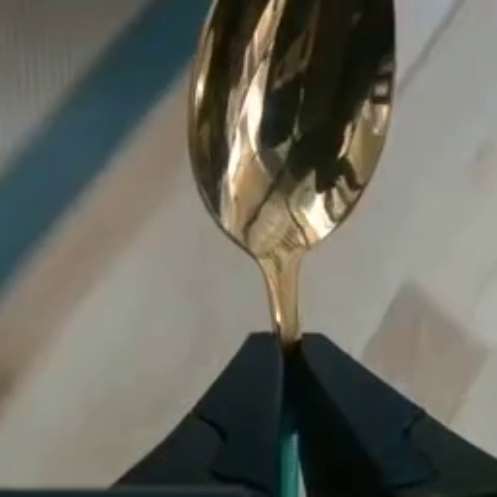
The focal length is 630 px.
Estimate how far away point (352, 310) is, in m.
0.234
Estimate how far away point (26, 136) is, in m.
0.201
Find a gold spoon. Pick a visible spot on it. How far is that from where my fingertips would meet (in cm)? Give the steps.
Where the fingertips would meet: pixel (290, 367), depth ≈ 11.0 cm
Gold spoon: pixel (298, 87), depth ≈ 10.0 cm
Forward = object depth − fingertip depth = 10.0 − 11.0 = -1.0 cm
Right of the fingertips ≈ 0.1 cm
Down from the fingertips ≈ -4.6 cm
Distance = √(forward² + right² + down²) = √((-1.0)² + 0.1² + (-4.6)²) = 4.7 cm
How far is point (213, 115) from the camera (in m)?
0.099
